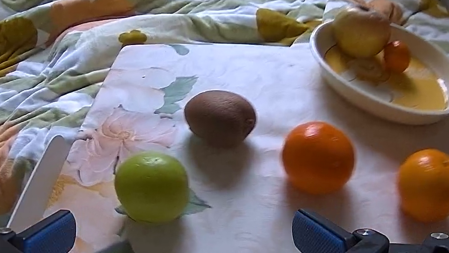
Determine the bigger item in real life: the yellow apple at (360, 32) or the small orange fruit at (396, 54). The yellow apple.
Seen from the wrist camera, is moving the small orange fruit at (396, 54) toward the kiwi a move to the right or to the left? Left.
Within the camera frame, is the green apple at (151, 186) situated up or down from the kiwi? Down.
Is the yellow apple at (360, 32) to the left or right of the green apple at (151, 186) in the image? Right.
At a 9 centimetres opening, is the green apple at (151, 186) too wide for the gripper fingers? No.
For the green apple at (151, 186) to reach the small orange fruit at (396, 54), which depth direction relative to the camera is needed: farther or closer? Farther.
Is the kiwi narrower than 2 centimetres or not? No.
